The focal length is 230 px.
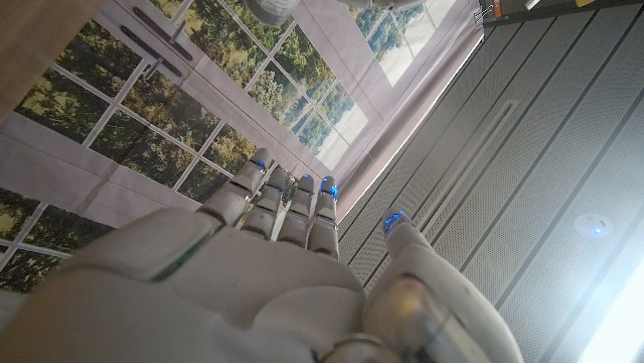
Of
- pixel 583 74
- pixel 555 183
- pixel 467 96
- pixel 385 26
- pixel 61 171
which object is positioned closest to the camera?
pixel 61 171

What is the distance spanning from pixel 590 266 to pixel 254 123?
1.40 m

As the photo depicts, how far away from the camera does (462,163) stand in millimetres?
1452

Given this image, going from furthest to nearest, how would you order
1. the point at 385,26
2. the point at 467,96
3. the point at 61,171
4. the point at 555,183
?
the point at 467,96 > the point at 555,183 > the point at 385,26 > the point at 61,171

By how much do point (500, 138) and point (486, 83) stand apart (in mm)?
507

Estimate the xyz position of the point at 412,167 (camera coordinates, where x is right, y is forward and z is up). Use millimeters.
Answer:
(637, 1667, 148)

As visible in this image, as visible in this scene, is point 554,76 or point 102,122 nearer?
point 102,122

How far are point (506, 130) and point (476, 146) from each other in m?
0.18

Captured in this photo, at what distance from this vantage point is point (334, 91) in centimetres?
75.7

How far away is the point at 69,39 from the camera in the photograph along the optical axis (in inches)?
17.36

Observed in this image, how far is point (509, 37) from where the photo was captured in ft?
5.63

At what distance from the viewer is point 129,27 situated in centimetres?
48.4

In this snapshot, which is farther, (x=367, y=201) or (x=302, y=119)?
(x=367, y=201)

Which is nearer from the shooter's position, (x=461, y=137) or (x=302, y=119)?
(x=302, y=119)

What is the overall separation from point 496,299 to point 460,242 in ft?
0.95

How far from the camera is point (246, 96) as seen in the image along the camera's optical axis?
639mm

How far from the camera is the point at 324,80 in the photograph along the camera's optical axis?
728 mm

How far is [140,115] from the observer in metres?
0.54

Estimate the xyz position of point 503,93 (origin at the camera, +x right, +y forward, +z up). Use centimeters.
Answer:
(120.0, 152.3, 60.0)

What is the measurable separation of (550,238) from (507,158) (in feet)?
1.52

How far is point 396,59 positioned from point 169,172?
82.1 cm

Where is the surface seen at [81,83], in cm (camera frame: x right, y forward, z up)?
(-52.0, 47.9, 20.8)

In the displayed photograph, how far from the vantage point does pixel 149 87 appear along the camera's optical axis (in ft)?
1.75
